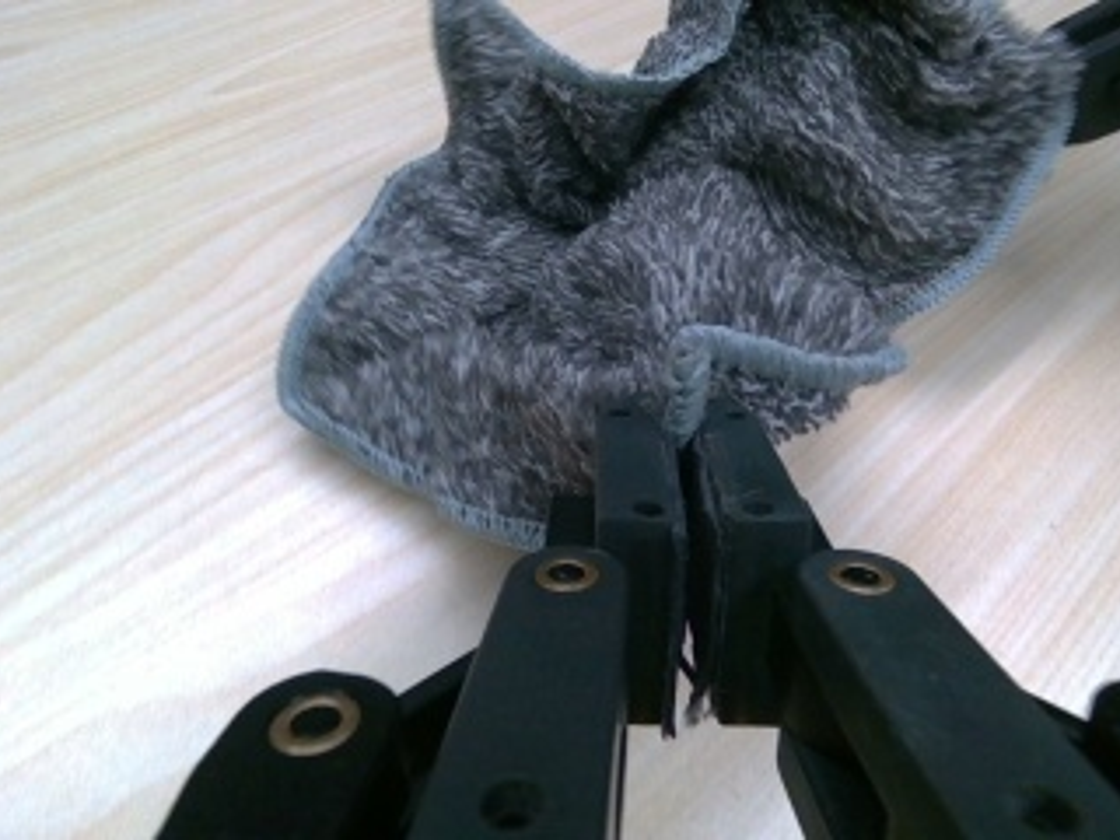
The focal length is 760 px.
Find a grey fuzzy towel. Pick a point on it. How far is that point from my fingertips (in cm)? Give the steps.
Where the fingertips would meet: at (670, 470), depth ≈ 11.4 cm
Grey fuzzy towel: at (670, 236), depth ≈ 15.5 cm
Ahead = object depth - fingertip depth = 15.5 - 11.4 = 4.1 cm
Right of the fingertips ≈ 0.4 cm
Down from the fingertips ≈ -4.5 cm
Distance = √(ahead² + right² + down²) = √(4.1² + 0.4² + (-4.5)²) = 6.1 cm
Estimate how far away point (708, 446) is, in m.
0.097
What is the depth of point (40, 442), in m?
0.173
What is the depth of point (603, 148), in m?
0.179
